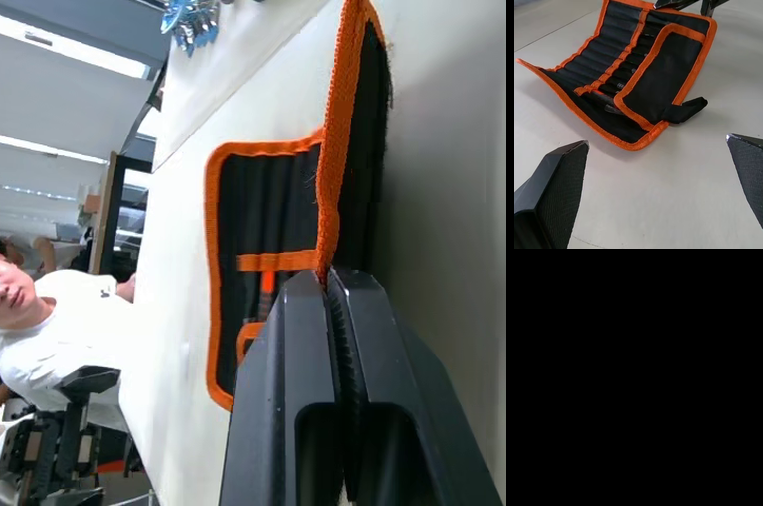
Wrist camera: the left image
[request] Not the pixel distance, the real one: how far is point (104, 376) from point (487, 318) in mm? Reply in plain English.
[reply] 295 millimeters or so.
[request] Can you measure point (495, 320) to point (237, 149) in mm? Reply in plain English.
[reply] Around 170 millimeters.
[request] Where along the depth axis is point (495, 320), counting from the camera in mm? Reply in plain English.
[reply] Roughly 105 millimeters.
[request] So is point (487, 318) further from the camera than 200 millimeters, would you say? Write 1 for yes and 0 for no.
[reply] 0
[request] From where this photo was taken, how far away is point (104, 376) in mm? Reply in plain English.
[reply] Its depth is about 329 millimeters.
